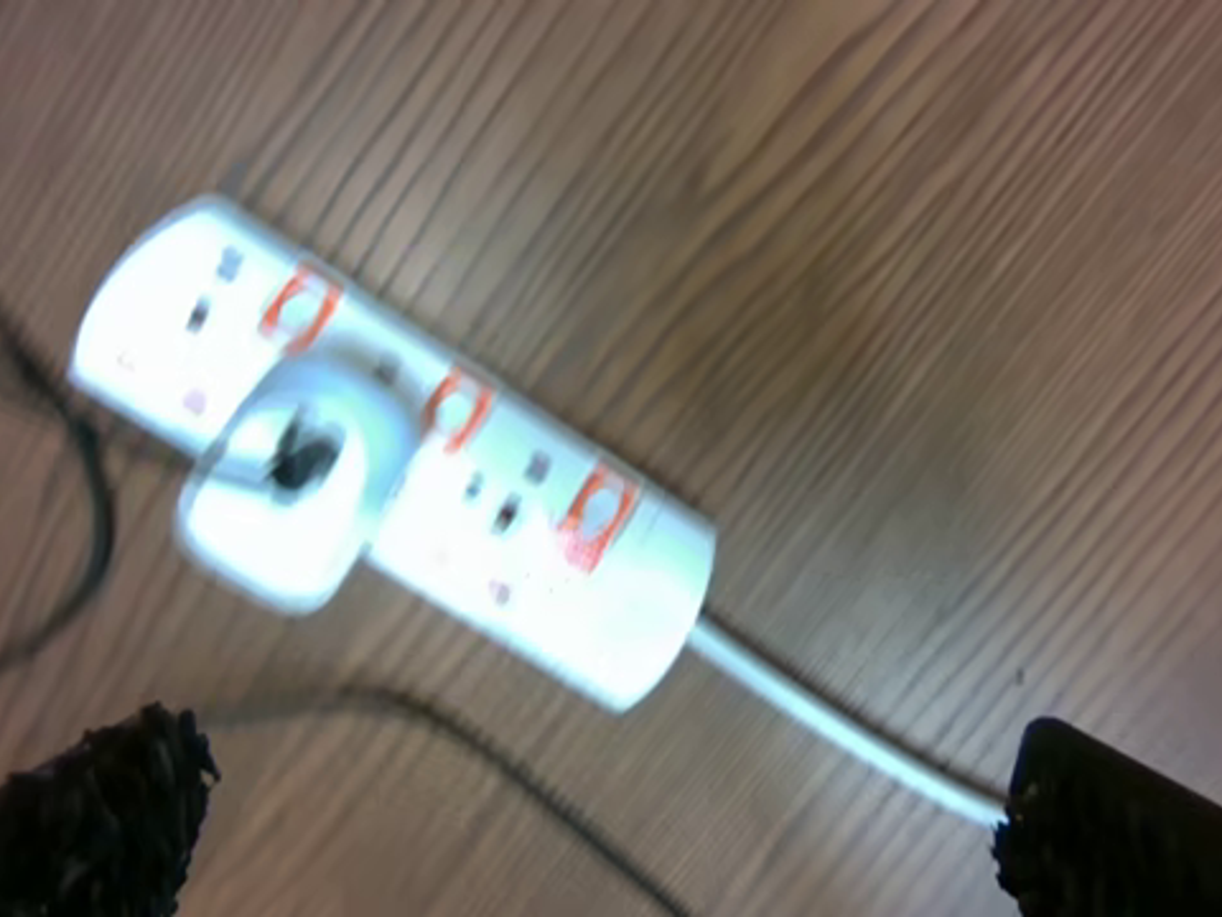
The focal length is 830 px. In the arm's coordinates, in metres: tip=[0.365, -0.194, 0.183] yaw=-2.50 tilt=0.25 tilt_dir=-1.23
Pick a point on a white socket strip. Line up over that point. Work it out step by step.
White socket strip: pixel (525, 531)
Spot straight below the gripper: (579, 460)
Gap right in the image ≈ -0.018 m
Gap up in the image ≈ -0.022 m
Image right, in the arm's axes = (cos(yaw), sin(yaw)) = (cos(-2.50), sin(-2.50)) = (-0.801, -0.598)
Image up, in the arm's axes = (-sin(yaw), cos(yaw)) = (0.598, -0.801)
Move = gap right × image right + gap up × image up = -0.018 × (-0.801, -0.598) + (-0.022) × (0.598, -0.801) = (0.001, 0.028) m
New position = tip + move = (0.365, -0.194) + (0.001, 0.028) = (0.366, -0.166) m
Distance to move = √(0.001² + 0.028²) = 0.028 m
Lined up before the move (within 0.02 m)? 0.028 ≥ 0.02, so no
